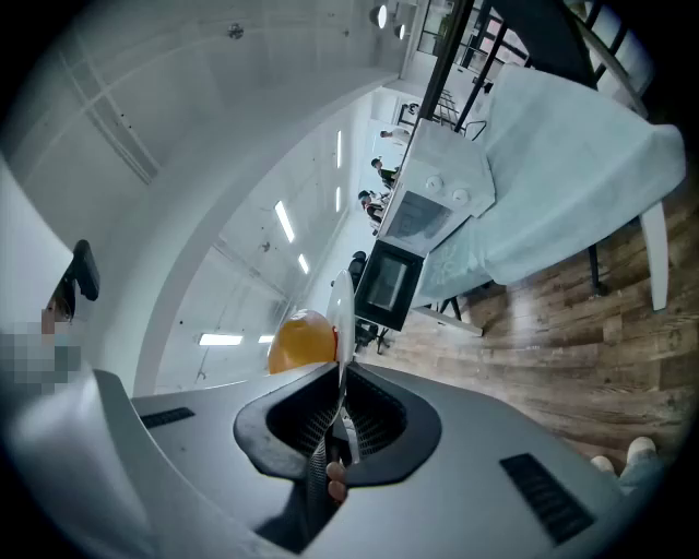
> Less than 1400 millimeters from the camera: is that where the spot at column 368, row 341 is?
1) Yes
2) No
2
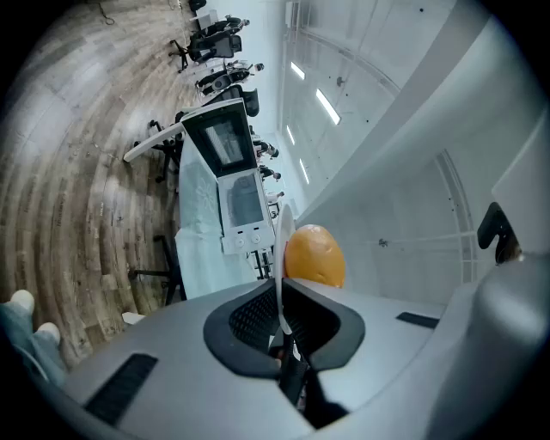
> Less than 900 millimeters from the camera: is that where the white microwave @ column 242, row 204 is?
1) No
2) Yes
2
